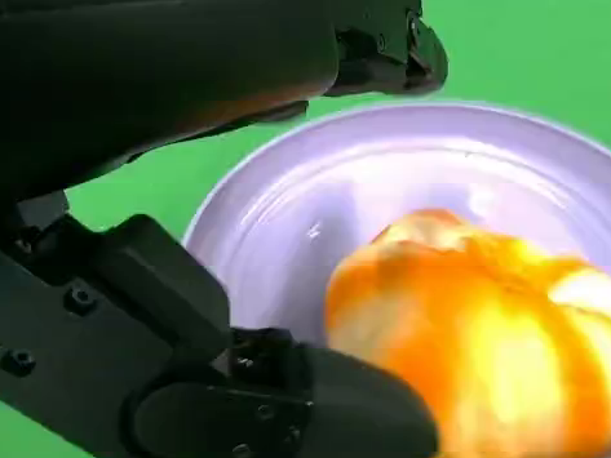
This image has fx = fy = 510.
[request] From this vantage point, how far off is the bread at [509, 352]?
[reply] around 13.1cm
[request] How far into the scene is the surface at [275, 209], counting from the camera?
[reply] around 24.3cm
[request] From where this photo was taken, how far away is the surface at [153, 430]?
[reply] around 8.5cm
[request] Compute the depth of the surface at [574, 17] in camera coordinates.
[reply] around 35.6cm
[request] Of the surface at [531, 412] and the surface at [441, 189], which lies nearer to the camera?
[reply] the surface at [531, 412]
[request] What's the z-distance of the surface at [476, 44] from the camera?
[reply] around 34.6cm
